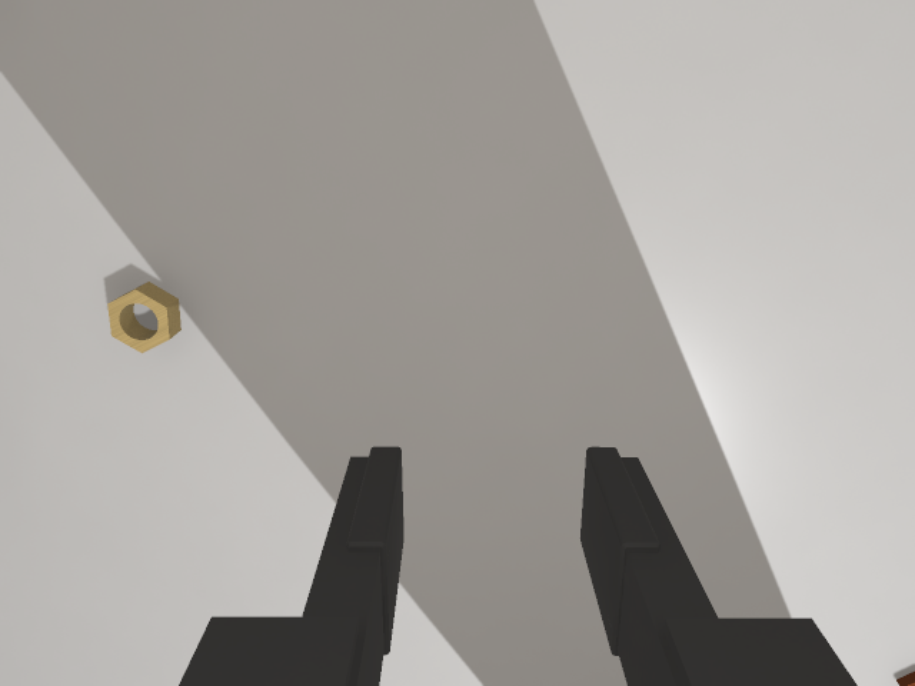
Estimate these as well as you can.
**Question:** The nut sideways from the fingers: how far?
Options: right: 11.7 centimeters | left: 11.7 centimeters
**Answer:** left: 11.7 centimeters

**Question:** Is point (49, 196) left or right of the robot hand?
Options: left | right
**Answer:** left

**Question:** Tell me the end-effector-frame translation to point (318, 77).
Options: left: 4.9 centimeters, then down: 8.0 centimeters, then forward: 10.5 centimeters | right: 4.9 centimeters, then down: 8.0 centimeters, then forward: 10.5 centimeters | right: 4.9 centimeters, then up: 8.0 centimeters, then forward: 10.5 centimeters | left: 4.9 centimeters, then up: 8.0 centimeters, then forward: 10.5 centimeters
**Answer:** left: 4.9 centimeters, then up: 8.0 centimeters, then forward: 10.5 centimeters

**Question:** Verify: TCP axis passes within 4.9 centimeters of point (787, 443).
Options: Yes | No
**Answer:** No

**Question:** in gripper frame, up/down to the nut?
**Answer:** Up: 0.2 centimeters.

